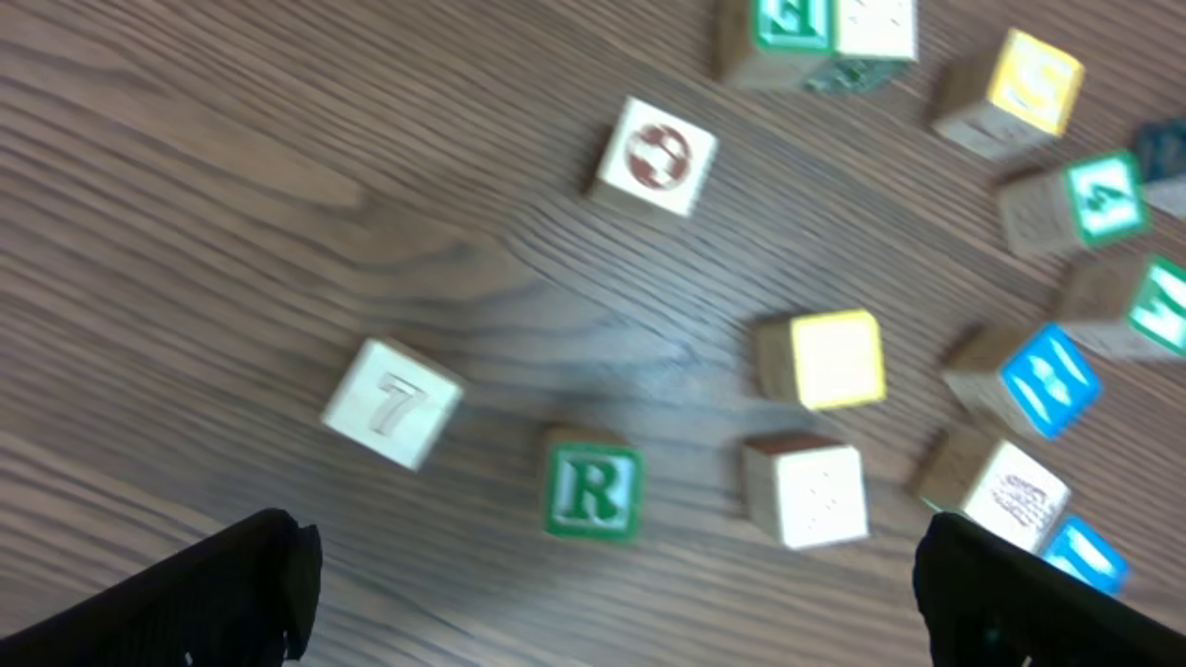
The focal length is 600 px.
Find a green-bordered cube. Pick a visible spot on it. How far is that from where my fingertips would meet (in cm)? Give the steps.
Where the fingertips would meet: pixel (588, 548), depth: about 9.5 cm
Green-bordered cube: pixel (1072, 210), depth: about 21.6 cm
Ahead = object depth - fingertip depth = 21.6 - 9.5 = 12.1 cm
Right of the fingertips: about 17.4 cm
Down from the fingertips: about -7.9 cm
Straight-line distance = sqrt(ahead^2 + right^2 + down^2) = sqrt(12.1^2 + 17.4^2 + (-7.9)^2) = 22.6 cm
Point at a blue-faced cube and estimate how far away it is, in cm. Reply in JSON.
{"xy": [1023, 380], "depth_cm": 21.0}
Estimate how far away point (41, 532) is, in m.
0.192
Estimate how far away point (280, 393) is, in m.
0.203
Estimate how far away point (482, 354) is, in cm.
21.4
